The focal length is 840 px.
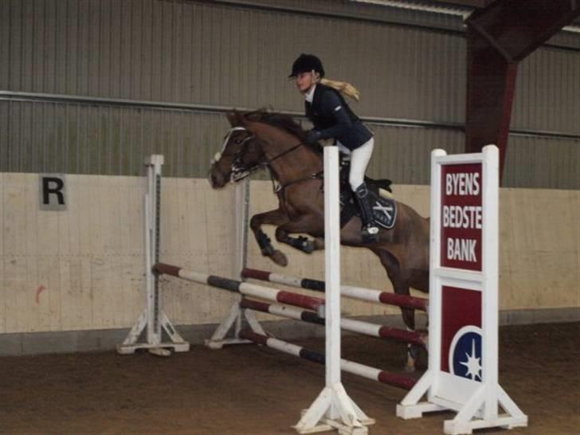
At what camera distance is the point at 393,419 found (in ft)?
16.1

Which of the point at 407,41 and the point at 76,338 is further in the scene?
the point at 407,41

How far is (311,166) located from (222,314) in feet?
8.14

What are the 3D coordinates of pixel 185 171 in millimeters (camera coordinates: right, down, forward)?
(-1121, -490, 9039)

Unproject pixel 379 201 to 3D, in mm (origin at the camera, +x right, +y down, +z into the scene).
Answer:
(660, -120, 6219)

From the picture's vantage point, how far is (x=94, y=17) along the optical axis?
27.9ft

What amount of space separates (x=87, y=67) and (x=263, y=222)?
338 cm

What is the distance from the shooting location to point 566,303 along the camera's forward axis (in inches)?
402

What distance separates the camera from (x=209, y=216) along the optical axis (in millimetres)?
8094

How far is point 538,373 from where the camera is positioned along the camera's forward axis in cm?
666

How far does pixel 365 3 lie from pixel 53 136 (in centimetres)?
402

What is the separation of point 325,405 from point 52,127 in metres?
5.00

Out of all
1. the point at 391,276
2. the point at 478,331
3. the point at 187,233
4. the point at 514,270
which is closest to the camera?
the point at 478,331

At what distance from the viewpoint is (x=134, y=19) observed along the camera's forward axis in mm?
8695

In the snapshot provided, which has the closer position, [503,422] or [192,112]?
[503,422]

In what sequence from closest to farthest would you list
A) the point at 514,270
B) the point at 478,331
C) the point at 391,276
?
the point at 478,331 → the point at 391,276 → the point at 514,270

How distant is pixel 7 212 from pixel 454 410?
433cm

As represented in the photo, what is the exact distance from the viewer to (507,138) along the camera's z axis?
10.4m

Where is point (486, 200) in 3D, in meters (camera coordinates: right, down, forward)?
(1.04, -0.09, 4.47)

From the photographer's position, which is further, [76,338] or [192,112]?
[192,112]

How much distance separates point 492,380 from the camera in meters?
4.51

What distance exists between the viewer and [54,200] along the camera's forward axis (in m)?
7.41

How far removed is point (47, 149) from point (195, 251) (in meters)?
1.85
